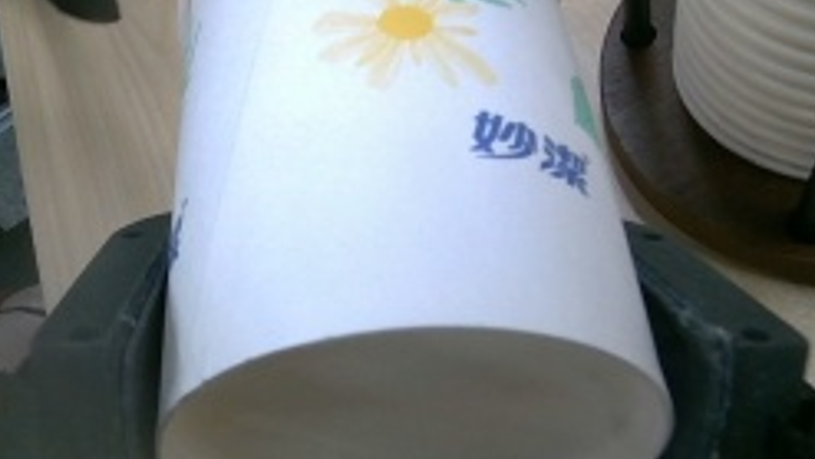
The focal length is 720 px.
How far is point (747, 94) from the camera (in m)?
0.146
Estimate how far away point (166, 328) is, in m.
0.068
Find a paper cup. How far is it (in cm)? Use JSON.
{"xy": [414, 401], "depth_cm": 6.3}
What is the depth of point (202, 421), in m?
0.063
